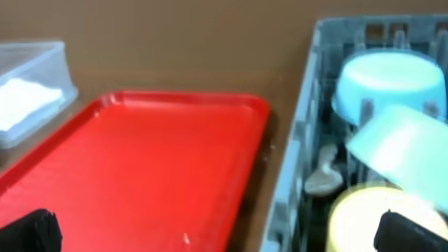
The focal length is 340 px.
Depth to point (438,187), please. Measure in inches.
about 8.4in
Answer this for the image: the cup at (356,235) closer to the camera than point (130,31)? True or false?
true
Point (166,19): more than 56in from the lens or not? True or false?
false
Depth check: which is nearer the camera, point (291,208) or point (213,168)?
point (291,208)
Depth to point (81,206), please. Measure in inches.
about 14.6in
